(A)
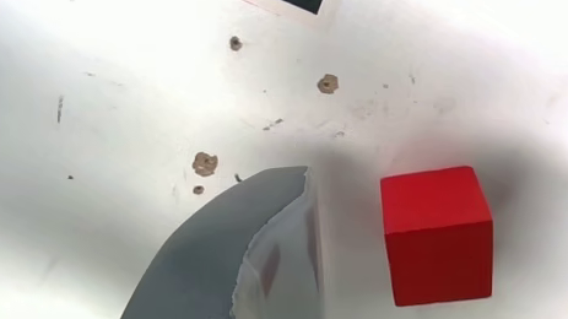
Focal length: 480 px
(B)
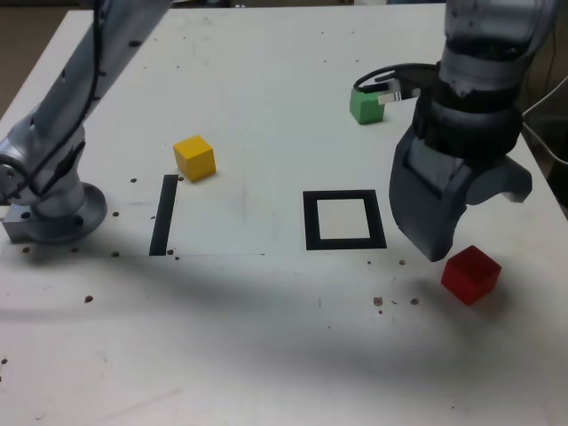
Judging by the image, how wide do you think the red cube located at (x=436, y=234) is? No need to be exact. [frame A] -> about 4 centimetres
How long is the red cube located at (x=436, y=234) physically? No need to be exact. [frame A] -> about 5 centimetres
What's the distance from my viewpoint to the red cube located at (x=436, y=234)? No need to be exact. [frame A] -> about 18 centimetres
